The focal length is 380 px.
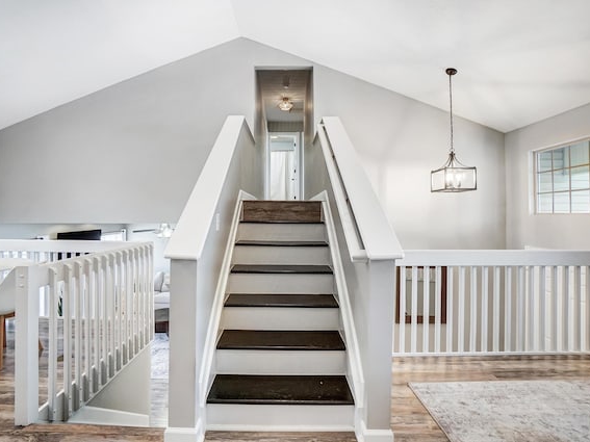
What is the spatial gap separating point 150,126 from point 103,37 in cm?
125

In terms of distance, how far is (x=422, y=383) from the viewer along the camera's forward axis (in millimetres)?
2627

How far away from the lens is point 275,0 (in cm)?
407

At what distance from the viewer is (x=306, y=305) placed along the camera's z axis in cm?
256

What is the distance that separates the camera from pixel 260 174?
6.47 m

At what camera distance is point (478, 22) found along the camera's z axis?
331 cm

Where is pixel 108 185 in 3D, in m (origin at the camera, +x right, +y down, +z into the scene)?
(-2.47, -0.47, 5.06)

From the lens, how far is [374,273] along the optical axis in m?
1.89

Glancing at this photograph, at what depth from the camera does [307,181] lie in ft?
18.6

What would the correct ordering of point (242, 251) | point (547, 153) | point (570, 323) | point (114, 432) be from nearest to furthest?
point (114, 432) < point (242, 251) < point (570, 323) < point (547, 153)

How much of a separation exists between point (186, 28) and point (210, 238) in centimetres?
336

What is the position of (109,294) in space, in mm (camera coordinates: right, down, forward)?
(-1332, 531, 2742)

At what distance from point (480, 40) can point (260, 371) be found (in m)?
3.39

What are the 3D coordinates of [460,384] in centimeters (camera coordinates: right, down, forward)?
(112, 110, 262)

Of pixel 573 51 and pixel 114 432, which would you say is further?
pixel 573 51

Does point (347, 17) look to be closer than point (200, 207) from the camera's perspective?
No

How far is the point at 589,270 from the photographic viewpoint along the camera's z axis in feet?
10.2

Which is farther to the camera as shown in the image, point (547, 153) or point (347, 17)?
point (547, 153)

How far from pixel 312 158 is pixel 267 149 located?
3.73m

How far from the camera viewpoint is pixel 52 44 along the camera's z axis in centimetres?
377

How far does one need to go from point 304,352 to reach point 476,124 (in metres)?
4.30

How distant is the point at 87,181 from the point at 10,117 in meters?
1.17

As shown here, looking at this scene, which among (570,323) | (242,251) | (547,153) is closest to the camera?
(242,251)
